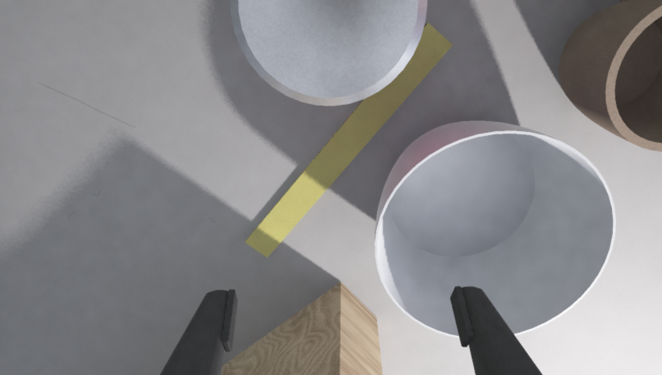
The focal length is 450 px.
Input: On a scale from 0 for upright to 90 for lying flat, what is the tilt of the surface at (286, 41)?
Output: 90 deg.
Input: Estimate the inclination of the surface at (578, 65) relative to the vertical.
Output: 4 deg.
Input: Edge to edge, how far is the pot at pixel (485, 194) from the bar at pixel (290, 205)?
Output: 0.8 inches.
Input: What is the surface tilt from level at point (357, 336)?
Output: 90 deg.
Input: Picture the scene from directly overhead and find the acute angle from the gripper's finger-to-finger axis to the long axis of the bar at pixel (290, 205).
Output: 52 deg.
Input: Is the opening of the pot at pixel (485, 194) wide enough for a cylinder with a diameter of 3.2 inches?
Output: Yep.
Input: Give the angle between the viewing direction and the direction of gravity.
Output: 22 deg.
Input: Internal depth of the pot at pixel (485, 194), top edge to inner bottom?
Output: 2.8 inches.
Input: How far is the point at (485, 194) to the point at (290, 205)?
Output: 5.3 inches.
